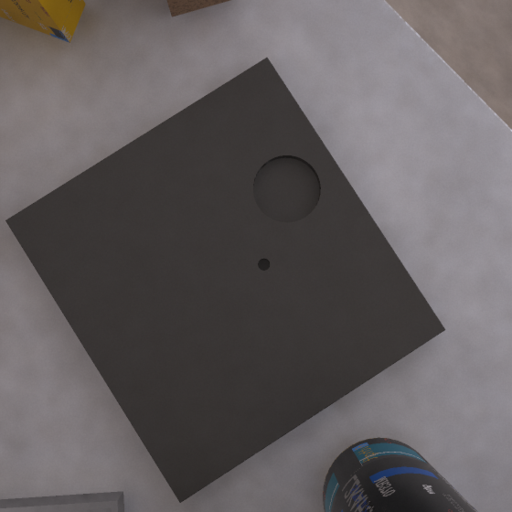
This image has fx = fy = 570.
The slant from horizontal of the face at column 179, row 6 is 90 degrees.
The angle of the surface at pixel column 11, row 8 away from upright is 0 degrees.
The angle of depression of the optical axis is 87 degrees.
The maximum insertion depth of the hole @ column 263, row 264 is 0.7 cm.
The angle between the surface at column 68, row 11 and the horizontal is 90 degrees.
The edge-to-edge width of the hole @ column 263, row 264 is 0.7 cm.
